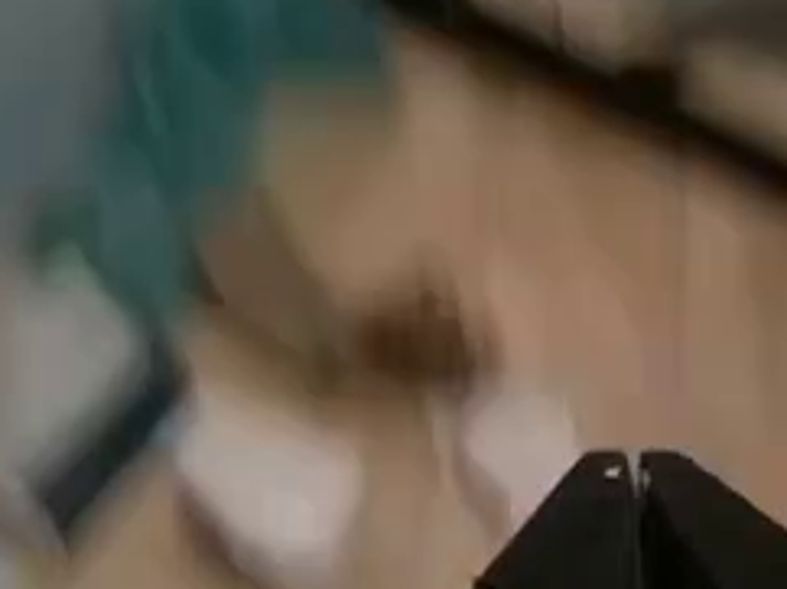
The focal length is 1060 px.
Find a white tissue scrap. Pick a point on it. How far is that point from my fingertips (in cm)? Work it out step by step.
Where the fingertips would meet: pixel (641, 498), depth ~ 11.0 cm
White tissue scrap: pixel (271, 470), depth ~ 43.2 cm
Forward = object depth - fingertip depth = 43.2 - 11.0 = 32.2 cm
Right of the fingertips ~ -12.2 cm
Down from the fingertips ~ 4.5 cm
Straight-line distance = sqrt(forward**2 + right**2 + down**2) = sqrt(32.2**2 + (-12.2)**2 + 4.5**2) = 34.7 cm
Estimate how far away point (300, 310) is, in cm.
49.1
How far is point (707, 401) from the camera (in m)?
0.59
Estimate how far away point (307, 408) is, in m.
0.47
